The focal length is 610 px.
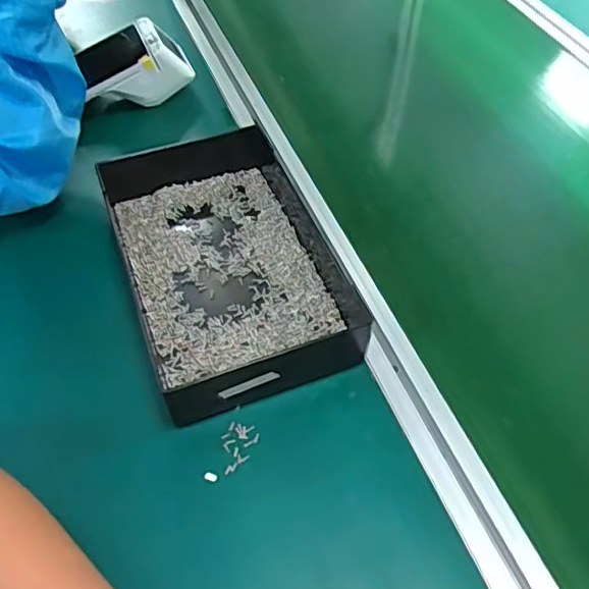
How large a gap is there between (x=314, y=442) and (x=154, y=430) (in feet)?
0.393

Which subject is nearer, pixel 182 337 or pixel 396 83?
pixel 182 337

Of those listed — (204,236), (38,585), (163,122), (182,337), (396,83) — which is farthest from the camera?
(396,83)

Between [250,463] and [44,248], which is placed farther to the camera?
[44,248]

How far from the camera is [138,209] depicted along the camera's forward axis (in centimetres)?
57.7

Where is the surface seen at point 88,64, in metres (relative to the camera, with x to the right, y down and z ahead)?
(-0.266, -0.296, 0.785)

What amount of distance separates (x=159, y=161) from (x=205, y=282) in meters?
0.135

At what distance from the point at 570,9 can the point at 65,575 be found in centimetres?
104.3

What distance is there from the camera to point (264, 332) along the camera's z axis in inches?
19.53

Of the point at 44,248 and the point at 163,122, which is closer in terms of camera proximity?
the point at 44,248

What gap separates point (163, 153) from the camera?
0.574 meters

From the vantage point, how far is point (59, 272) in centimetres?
56.0

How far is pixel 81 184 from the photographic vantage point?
63.6 centimetres

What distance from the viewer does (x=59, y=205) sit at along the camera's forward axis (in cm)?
61.9

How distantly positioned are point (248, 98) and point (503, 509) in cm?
50.6

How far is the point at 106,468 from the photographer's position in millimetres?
435

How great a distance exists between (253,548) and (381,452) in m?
0.113

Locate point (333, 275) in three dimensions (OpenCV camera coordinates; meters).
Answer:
(0.034, -0.016, 0.529)

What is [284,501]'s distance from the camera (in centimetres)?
42.5

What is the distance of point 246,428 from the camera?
449mm

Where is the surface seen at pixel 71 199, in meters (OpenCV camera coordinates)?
(-0.229, -0.098, 0.627)

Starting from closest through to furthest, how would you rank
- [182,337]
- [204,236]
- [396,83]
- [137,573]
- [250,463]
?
[137,573], [250,463], [182,337], [204,236], [396,83]

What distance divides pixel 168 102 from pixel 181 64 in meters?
0.047
